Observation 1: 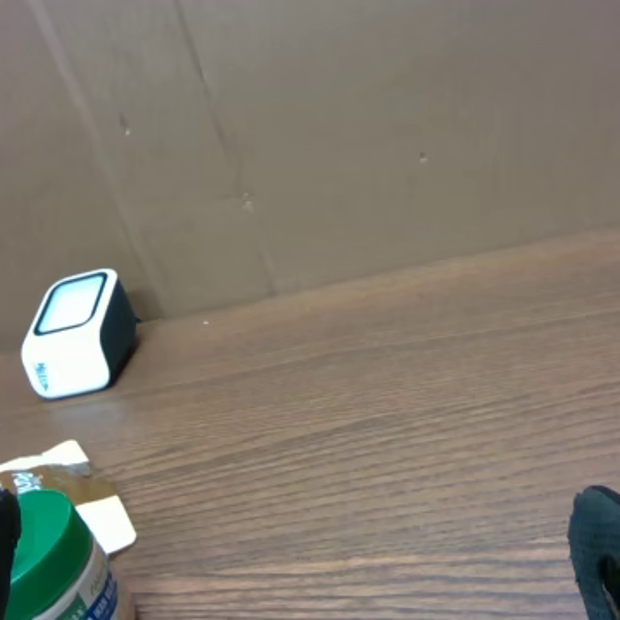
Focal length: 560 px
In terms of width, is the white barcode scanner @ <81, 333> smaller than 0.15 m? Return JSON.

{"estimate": true}

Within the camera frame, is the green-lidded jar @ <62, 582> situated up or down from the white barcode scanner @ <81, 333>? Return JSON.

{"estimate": "down"}

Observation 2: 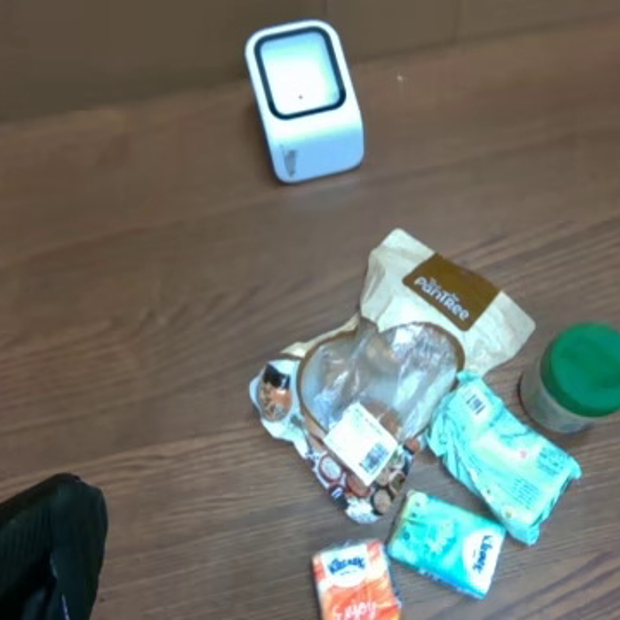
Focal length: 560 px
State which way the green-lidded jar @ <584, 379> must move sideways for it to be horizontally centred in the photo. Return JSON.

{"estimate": "left"}

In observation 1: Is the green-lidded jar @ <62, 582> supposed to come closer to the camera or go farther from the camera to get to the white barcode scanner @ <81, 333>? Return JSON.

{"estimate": "farther"}

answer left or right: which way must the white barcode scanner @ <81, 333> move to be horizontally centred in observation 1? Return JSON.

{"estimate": "right"}

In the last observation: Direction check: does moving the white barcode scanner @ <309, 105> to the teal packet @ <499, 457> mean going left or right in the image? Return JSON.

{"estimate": "right"}

